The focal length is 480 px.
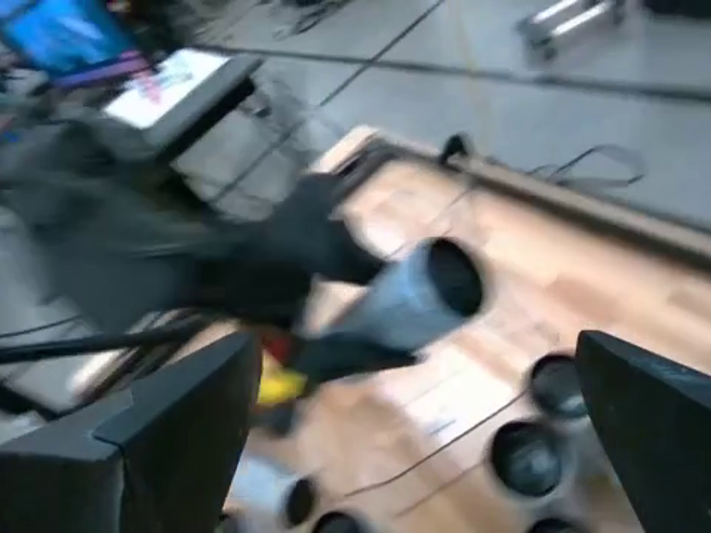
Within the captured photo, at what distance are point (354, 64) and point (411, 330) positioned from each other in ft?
11.616

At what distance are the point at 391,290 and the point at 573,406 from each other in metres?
0.154

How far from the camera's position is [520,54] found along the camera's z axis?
2610mm

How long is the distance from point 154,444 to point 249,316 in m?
0.240

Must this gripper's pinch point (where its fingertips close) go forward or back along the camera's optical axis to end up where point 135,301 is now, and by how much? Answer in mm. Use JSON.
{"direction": "forward", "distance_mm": 126}

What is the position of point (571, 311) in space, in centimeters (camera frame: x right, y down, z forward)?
(24.9, 5.2, 54.3)

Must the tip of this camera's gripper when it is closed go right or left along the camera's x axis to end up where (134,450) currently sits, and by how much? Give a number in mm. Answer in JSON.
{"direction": "left", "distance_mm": 43}

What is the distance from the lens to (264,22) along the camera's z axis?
465.6cm

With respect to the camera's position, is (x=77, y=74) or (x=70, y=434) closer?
(x=70, y=434)

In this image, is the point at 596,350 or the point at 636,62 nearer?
the point at 596,350

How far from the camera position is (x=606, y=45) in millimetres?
2306

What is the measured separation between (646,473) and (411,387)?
1.679 ft

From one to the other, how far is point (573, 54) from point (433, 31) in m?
1.237

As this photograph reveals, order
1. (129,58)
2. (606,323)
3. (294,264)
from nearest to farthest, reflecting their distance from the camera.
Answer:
(294,264) < (606,323) < (129,58)

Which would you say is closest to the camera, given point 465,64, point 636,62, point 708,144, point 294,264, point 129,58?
point 294,264

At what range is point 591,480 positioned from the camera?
423 mm

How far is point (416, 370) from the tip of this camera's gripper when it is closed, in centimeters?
49.8

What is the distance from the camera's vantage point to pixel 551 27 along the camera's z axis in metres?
2.473

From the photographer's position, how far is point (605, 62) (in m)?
2.217

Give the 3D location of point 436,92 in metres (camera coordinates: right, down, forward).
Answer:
(0.472, -1.012, 2.781)

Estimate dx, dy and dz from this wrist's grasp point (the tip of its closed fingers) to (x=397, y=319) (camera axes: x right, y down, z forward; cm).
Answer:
(1.2, 1.3, 19.1)

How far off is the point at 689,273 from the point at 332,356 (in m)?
0.431

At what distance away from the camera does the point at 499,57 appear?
106.02 inches

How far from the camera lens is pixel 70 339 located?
744mm

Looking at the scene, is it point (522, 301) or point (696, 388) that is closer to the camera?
point (696, 388)

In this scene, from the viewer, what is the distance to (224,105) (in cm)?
126.9

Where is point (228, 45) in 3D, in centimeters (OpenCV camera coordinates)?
(-117.9, -206.9, 453.3)
